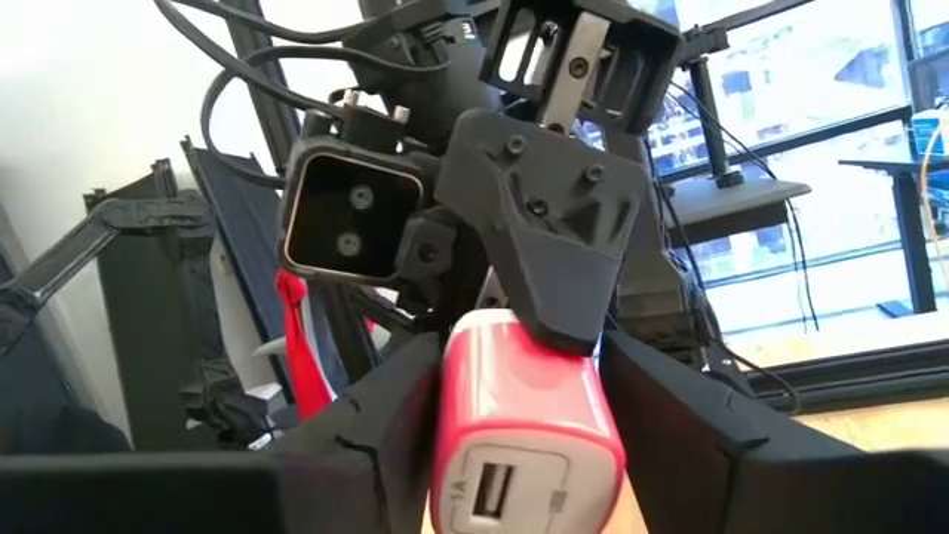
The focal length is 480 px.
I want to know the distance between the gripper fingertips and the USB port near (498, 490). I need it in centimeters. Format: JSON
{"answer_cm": 4.0}
